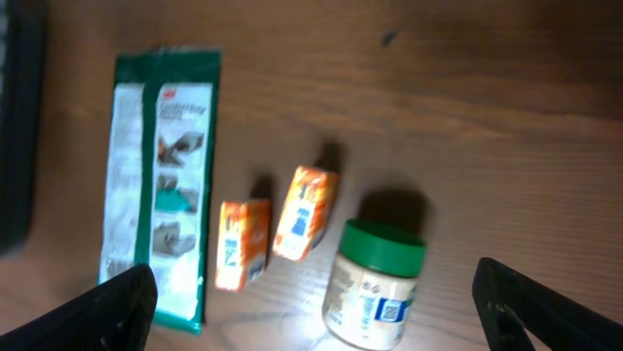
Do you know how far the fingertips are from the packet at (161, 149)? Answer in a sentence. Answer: The gap between the jaw tips and the packet at (161, 149) is about 29.5 cm.
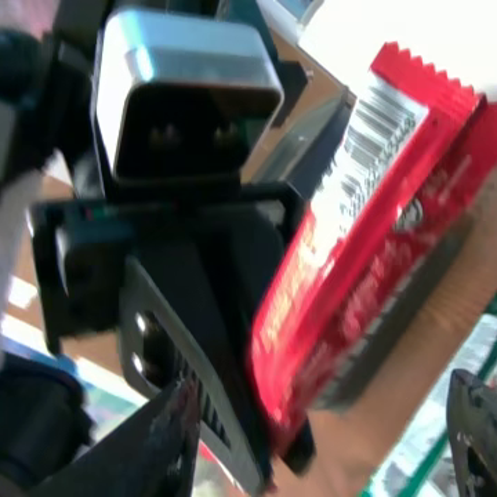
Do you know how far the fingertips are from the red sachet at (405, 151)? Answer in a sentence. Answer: The gap between the jaw tips and the red sachet at (405, 151) is about 5.6 cm.
